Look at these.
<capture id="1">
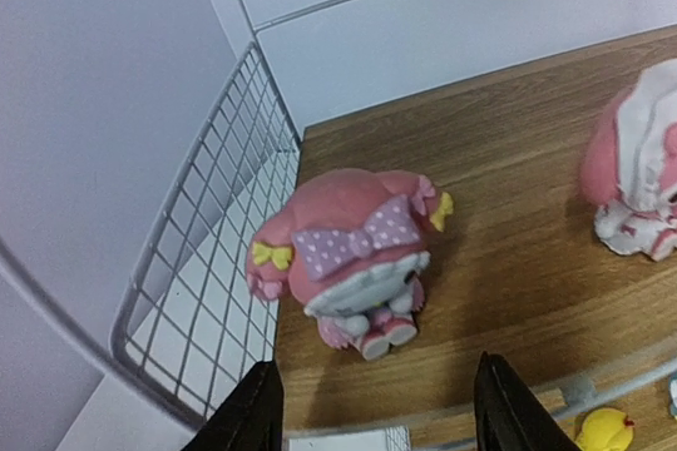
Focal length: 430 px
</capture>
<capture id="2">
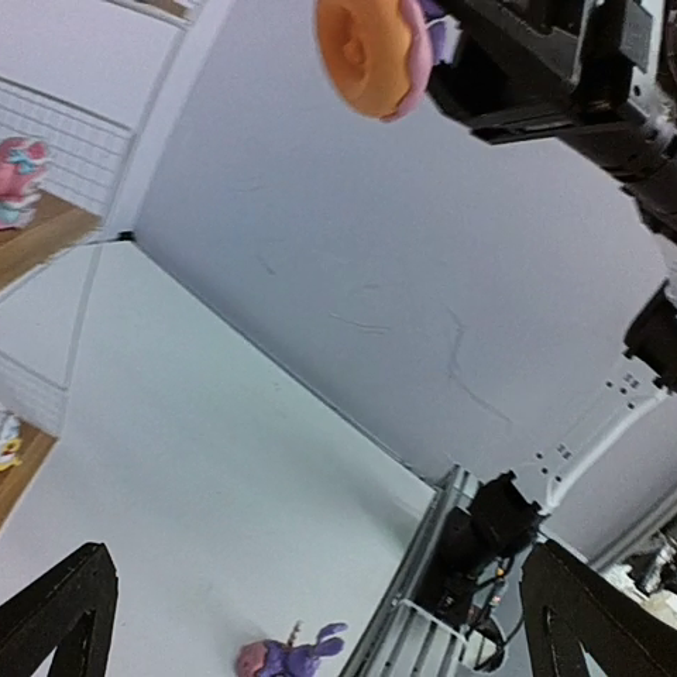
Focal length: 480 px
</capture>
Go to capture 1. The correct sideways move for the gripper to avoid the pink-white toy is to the left.
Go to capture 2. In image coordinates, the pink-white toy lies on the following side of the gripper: left.
